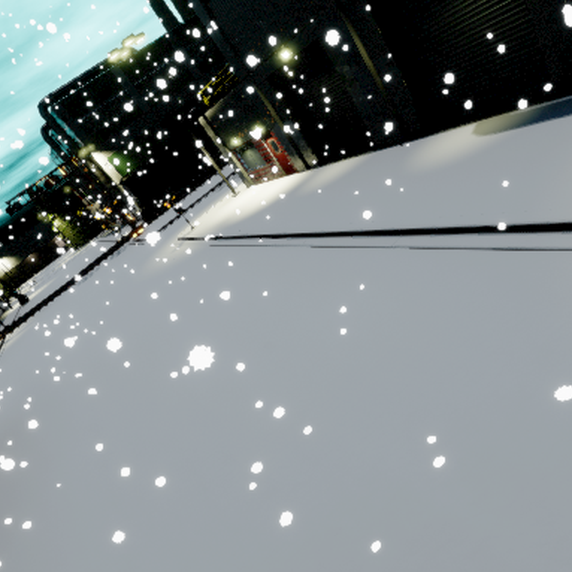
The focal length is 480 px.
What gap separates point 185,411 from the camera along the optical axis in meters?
11.1

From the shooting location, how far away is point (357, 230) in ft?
43.0

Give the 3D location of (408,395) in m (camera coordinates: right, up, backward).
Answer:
(1.81, -1.61, -6.75)

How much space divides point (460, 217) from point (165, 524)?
8.06 metres

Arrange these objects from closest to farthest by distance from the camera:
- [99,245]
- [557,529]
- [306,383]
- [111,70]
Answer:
[557,529] → [306,383] → [111,70] → [99,245]

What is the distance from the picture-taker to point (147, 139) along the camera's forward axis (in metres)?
63.4

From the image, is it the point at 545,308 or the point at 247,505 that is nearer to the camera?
the point at 545,308

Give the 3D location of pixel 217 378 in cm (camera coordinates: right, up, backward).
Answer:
(-159, -225, -1154)

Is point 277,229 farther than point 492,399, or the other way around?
point 277,229

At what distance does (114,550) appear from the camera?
828 cm

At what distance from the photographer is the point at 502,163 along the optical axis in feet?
35.4

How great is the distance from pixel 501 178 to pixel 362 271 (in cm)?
368

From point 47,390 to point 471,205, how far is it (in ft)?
63.1

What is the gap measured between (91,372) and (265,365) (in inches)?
448

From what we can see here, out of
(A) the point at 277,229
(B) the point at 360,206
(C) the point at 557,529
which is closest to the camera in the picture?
(C) the point at 557,529

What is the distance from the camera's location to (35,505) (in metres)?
12.1

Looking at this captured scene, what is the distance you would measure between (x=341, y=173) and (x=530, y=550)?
17.3 m

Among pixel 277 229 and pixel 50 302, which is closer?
pixel 277 229

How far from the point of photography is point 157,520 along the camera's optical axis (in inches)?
323

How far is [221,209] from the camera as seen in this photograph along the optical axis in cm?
3187

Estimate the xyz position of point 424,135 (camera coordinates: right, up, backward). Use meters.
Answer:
(4.92, 5.21, -16.88)

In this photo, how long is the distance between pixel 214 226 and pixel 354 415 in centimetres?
2240

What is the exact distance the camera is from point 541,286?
6.88 m
